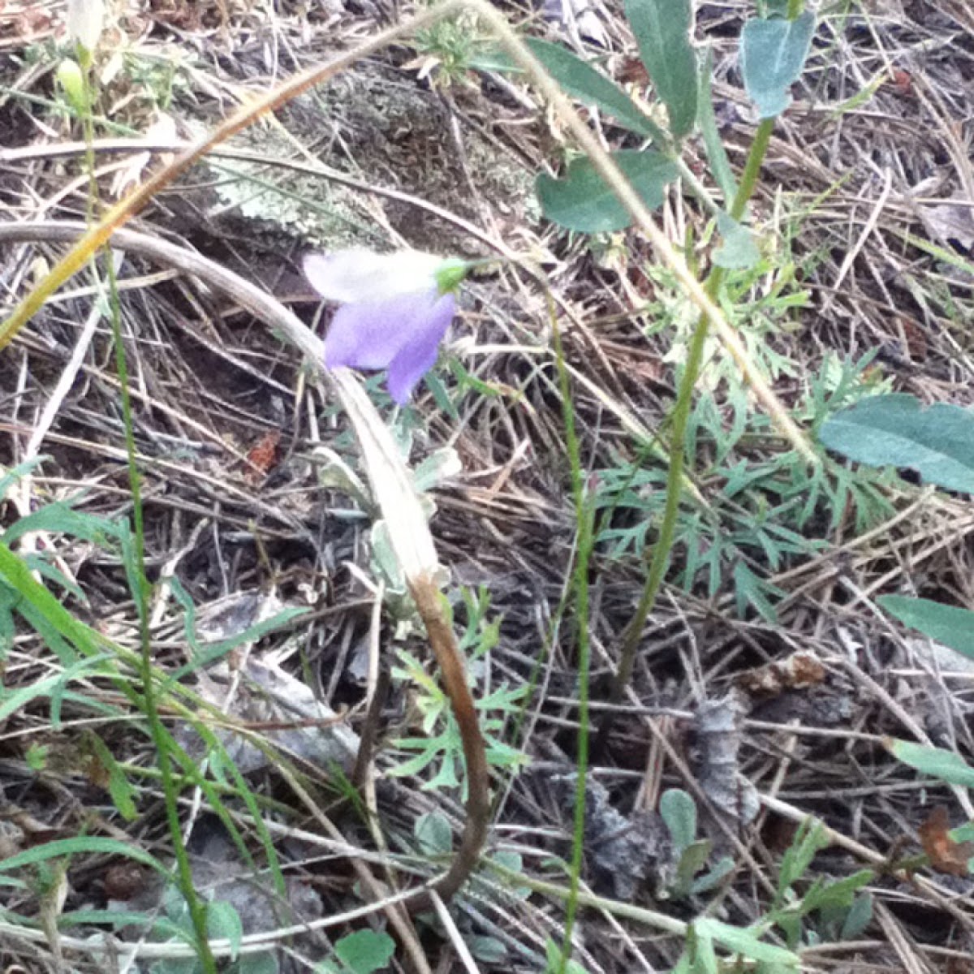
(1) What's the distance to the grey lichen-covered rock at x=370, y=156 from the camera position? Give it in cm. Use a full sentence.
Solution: The grey lichen-covered rock at x=370, y=156 sits 37.4 cm from the camera.
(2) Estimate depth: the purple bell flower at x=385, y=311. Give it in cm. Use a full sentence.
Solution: The camera sees the purple bell flower at x=385, y=311 at a depth of 23.3 cm.
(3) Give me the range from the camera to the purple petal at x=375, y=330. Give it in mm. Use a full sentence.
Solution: The distance between the lens and the purple petal at x=375, y=330 is 233 mm.
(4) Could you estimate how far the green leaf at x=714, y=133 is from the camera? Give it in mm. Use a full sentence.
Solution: Measured from the camera, the green leaf at x=714, y=133 is 250 mm away.
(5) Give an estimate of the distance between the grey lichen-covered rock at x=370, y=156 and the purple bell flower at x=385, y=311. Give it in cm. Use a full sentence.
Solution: Between the grey lichen-covered rock at x=370, y=156 and the purple bell flower at x=385, y=311, the distance is 15.1 cm.
